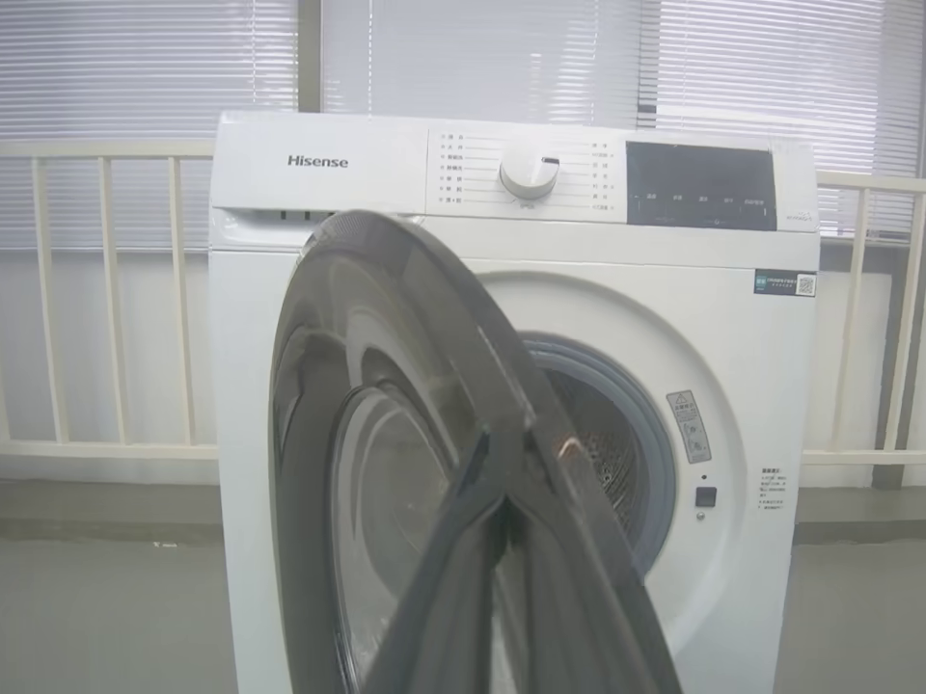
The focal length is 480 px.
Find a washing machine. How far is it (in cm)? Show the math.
Position in the image: (630, 234)
Endpoints: (216, 403), (805, 403)
Size in the image = 805 - 216 = 589 px
Actual size ≈ 55.3 cm
Depth = focal length × actual size / size in the image = 480 × 55.3 / 589 = 45.1 cm
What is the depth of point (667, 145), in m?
0.440
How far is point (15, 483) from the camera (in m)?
1.187
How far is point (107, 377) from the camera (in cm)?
110.1
